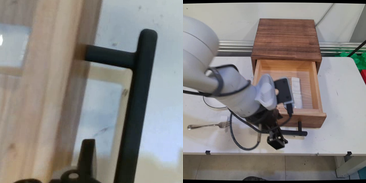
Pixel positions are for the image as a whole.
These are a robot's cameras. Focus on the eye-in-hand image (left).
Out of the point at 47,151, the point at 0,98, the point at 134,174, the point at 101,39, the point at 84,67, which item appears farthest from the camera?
the point at 101,39

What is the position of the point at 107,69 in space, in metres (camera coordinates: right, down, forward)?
(0.016, -0.022, 0.351)

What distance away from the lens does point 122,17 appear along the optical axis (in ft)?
1.183

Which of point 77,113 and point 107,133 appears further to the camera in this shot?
point 107,133

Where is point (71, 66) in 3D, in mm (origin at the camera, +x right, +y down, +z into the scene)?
(-13, -17, 233)

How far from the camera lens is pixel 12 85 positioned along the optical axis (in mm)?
330

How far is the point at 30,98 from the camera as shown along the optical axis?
0.756 ft

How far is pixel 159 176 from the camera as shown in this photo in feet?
1.078

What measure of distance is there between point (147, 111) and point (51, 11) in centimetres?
15.2

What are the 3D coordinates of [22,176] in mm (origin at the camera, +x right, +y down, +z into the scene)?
(-43, 54, 223)

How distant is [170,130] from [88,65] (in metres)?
0.102

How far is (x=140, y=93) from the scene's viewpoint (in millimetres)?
271

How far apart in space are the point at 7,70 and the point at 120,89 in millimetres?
110

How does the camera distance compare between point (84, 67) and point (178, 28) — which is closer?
point (84, 67)

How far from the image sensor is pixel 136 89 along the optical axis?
0.272m

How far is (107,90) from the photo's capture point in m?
0.347

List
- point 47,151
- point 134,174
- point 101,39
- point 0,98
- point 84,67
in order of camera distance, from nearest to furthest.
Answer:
point 47,151 → point 134,174 → point 84,67 → point 0,98 → point 101,39

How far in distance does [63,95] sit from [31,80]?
24 mm

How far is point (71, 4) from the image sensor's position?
0.236 m

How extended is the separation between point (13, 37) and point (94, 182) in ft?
0.730

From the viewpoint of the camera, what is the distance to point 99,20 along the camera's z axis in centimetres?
36.1

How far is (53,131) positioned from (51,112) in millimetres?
13

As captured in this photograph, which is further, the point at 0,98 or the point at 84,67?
the point at 0,98
